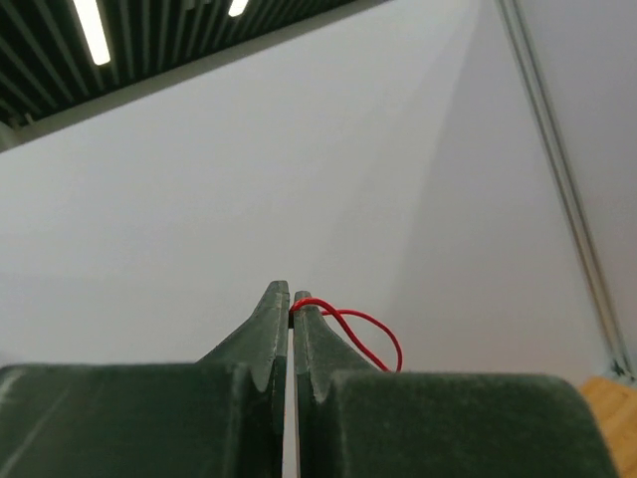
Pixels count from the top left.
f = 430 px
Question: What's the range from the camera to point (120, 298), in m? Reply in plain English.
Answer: Somewhere near 0.637 metres.

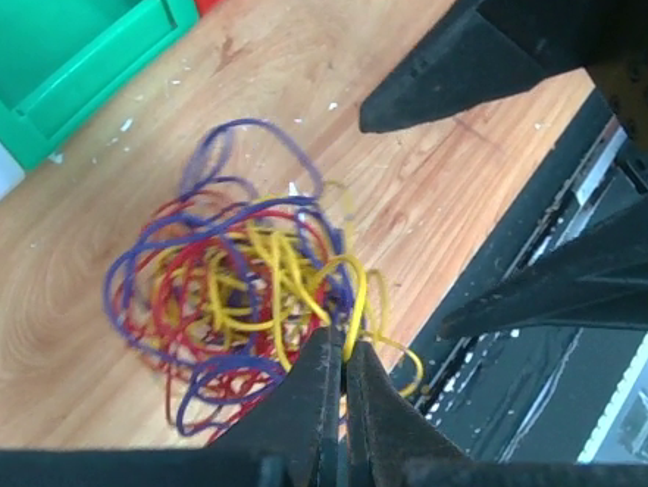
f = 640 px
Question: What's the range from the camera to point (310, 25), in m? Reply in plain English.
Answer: Somewhere near 0.404 metres.

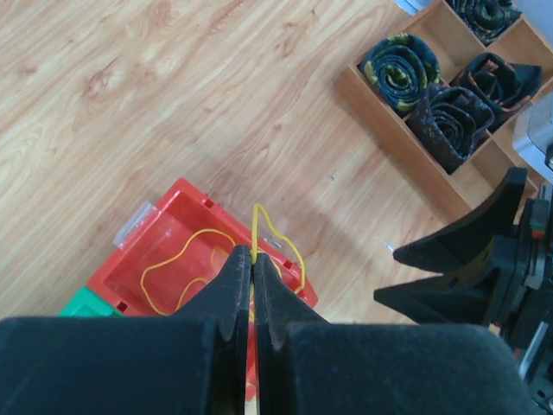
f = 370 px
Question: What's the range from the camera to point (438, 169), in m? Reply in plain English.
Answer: Somewhere near 0.430 metres.

